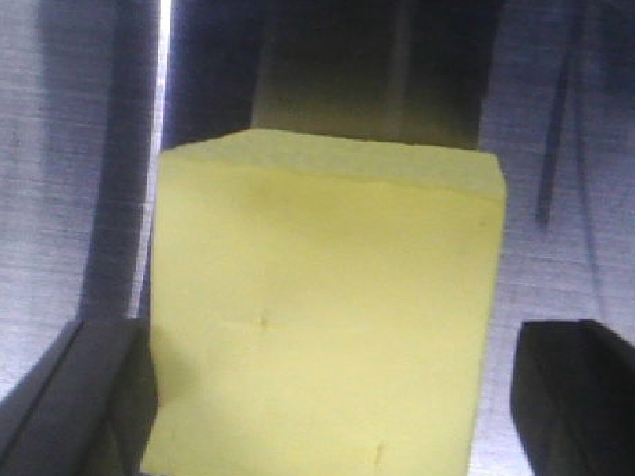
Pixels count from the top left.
<question>camera to the spot at pixel x=22, y=120 distance pls
Answer in inches. Tell me briefly.</question>
<answer>It's about 7.0 inches away.</answer>
<question>How far does the camera sit from the spot at pixel x=631, y=251, in inches? Tell me briefly.</question>
<answer>Looks like 6.9 inches.</answer>
<question>depth from camera for the spot at pixel x=242, y=344
Answer in inches. Tell me briefly.</question>
<answer>The spot at pixel x=242, y=344 sits about 4.3 inches away.</answer>
<question>camera to the spot at pixel x=97, y=9 distance pls
Answer in inches. Tell me briefly.</question>
<answer>6.7 inches.</answer>
